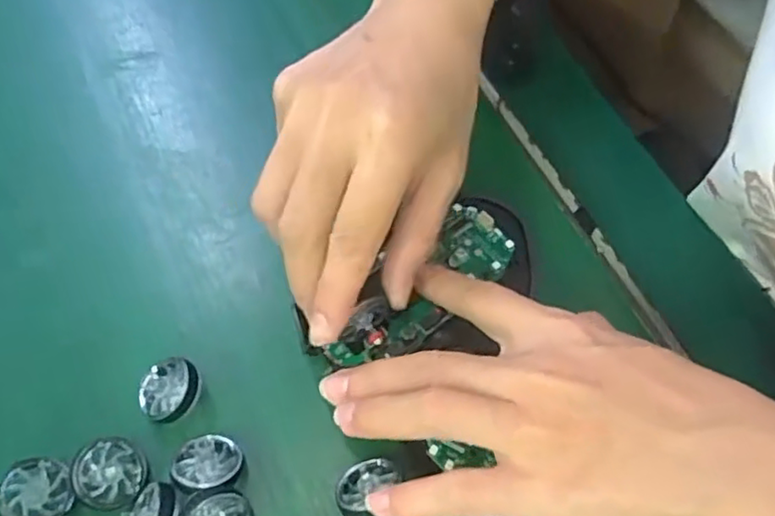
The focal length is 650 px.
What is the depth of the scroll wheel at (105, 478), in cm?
24.4
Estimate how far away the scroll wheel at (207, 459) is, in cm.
24.7
